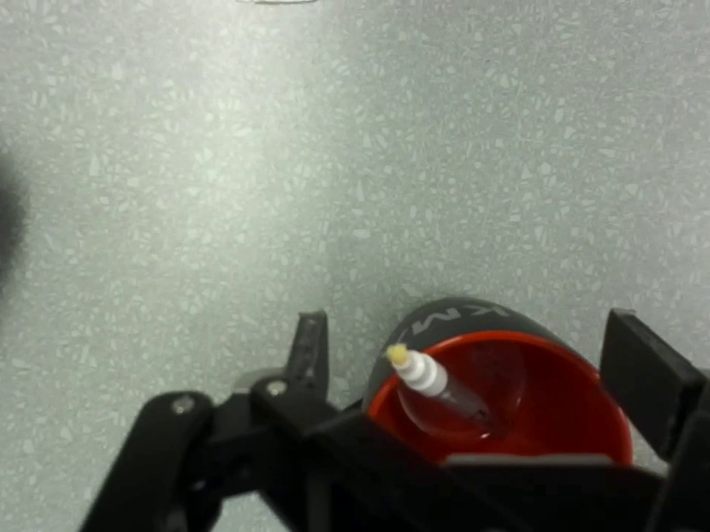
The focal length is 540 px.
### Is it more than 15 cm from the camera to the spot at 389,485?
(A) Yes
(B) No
(B)

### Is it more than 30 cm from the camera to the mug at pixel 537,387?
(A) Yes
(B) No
(B)

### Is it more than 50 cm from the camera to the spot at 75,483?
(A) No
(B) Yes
(A)

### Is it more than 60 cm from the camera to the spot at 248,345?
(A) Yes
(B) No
(B)

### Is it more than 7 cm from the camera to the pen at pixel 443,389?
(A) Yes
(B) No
(A)

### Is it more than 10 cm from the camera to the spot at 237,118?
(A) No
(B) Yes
(B)

